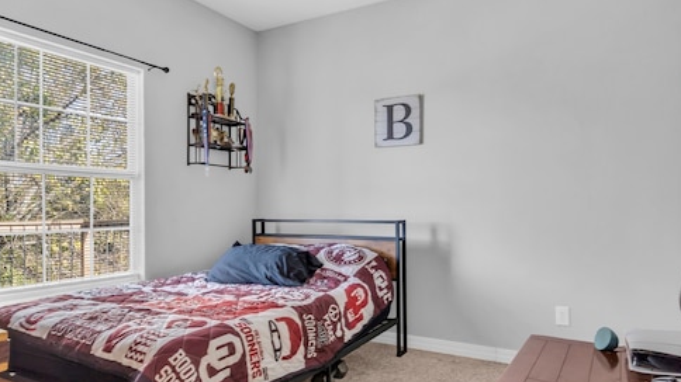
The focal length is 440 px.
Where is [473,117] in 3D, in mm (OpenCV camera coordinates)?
(977, -539, 3163)

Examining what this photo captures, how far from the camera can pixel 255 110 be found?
418cm

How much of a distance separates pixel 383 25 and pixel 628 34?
1.74 m

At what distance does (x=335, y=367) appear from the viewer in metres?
2.76

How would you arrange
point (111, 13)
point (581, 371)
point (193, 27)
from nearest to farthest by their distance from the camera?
point (581, 371), point (111, 13), point (193, 27)

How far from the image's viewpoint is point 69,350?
1.74 m

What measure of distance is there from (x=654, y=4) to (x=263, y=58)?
3073 mm

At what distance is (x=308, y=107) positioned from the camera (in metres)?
3.91

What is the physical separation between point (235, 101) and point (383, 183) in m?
1.54

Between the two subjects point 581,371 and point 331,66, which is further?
point 331,66

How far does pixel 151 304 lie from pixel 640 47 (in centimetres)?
322

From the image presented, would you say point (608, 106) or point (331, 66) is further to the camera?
point (331, 66)

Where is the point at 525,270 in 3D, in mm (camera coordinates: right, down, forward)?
(1284, 551, 2940)

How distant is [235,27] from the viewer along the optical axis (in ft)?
13.1

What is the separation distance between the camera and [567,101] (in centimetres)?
284

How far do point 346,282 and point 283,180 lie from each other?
1.53 metres

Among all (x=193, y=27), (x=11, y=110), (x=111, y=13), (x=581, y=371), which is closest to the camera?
(x=581, y=371)

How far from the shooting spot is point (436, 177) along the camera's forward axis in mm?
3283

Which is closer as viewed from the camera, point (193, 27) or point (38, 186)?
point (38, 186)

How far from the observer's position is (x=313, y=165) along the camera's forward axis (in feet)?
12.6

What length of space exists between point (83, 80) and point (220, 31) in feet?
4.25

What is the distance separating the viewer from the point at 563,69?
2.87 m

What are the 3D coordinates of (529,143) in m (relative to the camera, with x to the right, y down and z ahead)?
(1.31, -0.32, 2.96)
